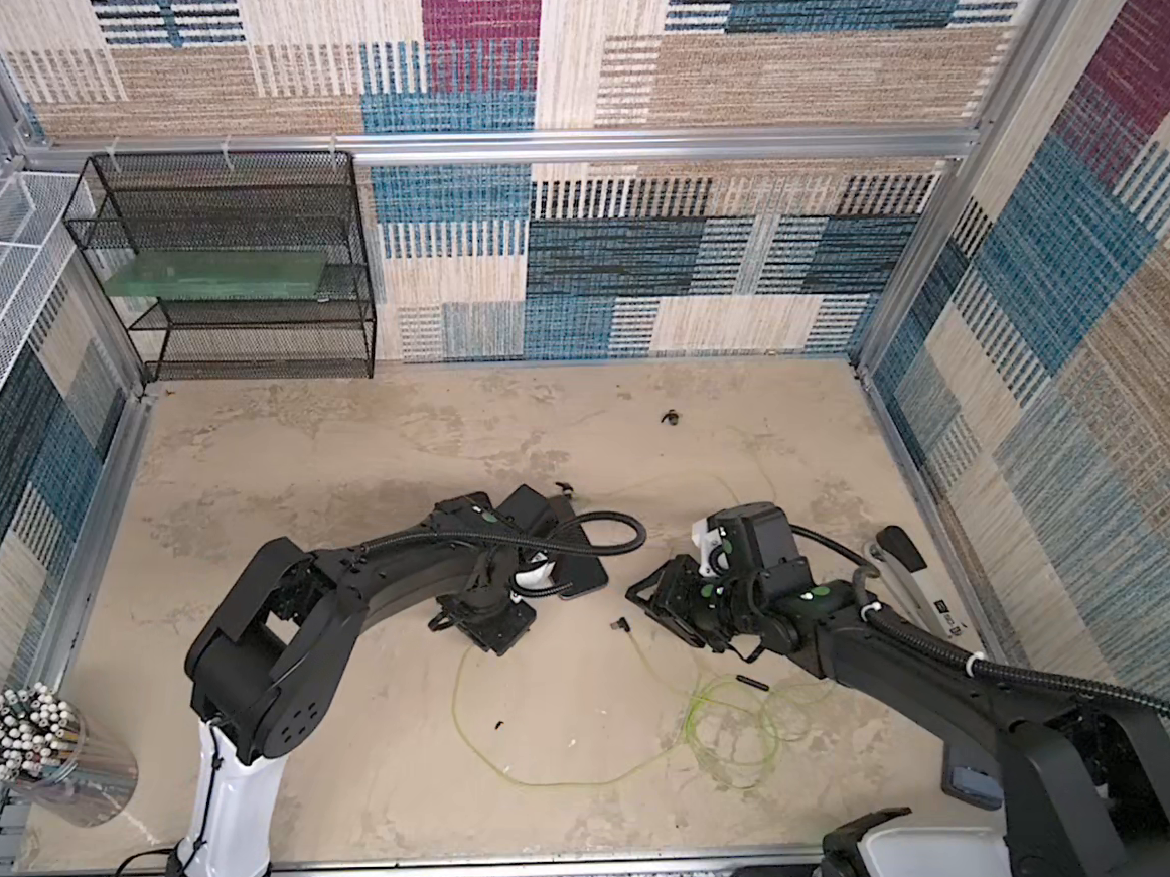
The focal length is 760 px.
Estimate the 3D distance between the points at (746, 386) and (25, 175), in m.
1.050
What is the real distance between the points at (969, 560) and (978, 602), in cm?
5.7
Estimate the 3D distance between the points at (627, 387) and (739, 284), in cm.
22.8
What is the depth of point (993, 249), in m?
0.970
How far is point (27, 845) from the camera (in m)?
0.803
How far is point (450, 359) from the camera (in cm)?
126.3
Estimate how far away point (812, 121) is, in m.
0.962
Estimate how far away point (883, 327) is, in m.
1.213
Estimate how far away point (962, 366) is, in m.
1.042
